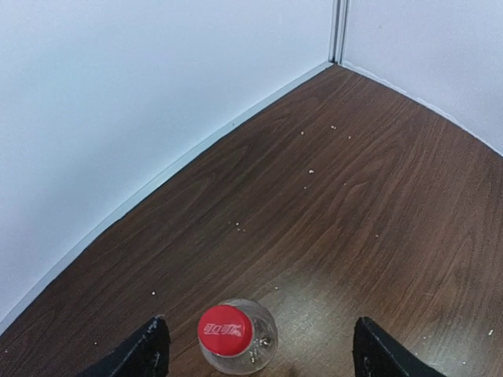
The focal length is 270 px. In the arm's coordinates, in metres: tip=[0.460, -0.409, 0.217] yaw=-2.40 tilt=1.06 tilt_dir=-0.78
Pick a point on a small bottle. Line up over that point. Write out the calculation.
Small bottle: pixel (236, 330)
Spot straight below the gripper: (271, 349)
Gap right in the picture ≈ -0.017 m
Gap up in the picture ≈ 0.007 m
Picture right, in the arm's axes = (cos(yaw), sin(yaw)) = (cos(-2.40), sin(-2.40)) = (-0.737, -0.675)
Picture up, in the arm's axes = (-sin(yaw), cos(yaw)) = (0.675, -0.737)
Move = gap right × picture right + gap up × picture up = -0.017 × (-0.737, -0.675) + 0.007 × (0.675, -0.737) = (0.017, 0.006) m
New position = tip + move = (0.460, -0.409) + (0.017, 0.006) = (0.477, -0.403) m
Distance to move = √(0.017² + 0.006²) = 0.018 m
Lined up already (within 0.02 m)? 0.018 < 0.02, so yes
